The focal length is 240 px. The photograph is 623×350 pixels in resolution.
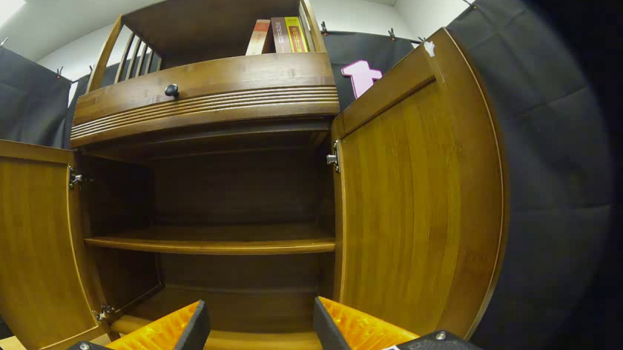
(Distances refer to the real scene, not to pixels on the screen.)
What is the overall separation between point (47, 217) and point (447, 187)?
62.8 cm

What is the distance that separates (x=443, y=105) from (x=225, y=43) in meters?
0.96

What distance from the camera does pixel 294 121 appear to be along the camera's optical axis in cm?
40.6

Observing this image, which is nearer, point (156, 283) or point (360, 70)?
point (156, 283)

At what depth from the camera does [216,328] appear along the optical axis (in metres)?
0.49

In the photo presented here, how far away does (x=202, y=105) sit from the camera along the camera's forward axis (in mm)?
371

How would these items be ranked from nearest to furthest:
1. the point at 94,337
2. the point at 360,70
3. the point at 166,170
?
the point at 94,337, the point at 166,170, the point at 360,70

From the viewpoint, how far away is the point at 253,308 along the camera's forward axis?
0.63 m

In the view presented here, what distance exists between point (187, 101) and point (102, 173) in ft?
1.15

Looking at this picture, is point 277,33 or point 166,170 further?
point 166,170

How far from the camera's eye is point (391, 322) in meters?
0.21

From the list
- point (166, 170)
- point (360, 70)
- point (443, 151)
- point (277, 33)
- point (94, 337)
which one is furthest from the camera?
point (360, 70)

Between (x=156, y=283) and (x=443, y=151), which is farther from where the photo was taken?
(x=156, y=283)

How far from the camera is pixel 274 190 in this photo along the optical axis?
0.78 m

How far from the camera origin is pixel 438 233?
0.545 ft

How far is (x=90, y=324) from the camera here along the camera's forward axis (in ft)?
0.89

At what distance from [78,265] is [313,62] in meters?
0.73

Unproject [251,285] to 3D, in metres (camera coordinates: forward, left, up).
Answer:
(0.763, 0.200, -0.458)

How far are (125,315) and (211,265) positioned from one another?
0.39 m

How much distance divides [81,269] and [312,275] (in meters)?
0.73

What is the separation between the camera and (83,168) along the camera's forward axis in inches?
14.11

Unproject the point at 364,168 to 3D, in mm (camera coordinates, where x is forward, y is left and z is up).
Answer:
(314, -72, 10)

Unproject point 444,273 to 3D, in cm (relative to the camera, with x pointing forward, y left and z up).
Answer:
(15.0, -11.0, -8.0)
